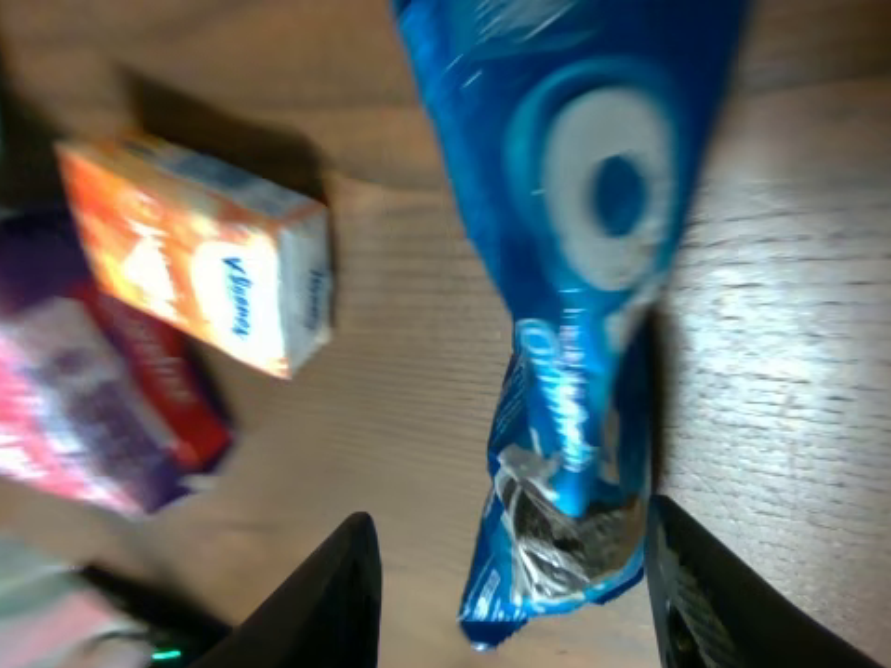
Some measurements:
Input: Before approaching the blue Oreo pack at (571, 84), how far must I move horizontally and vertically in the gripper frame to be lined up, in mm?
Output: Move 10mm to the right and 68mm up.
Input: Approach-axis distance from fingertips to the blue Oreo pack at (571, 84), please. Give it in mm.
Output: 15mm.
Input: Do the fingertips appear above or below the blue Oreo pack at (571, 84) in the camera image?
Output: The fingertips appear below the blue Oreo pack at (571, 84) in the camera image.
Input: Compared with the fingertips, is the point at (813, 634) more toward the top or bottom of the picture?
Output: The point at (813, 634) is closer to the bottom edge than the fingertips.
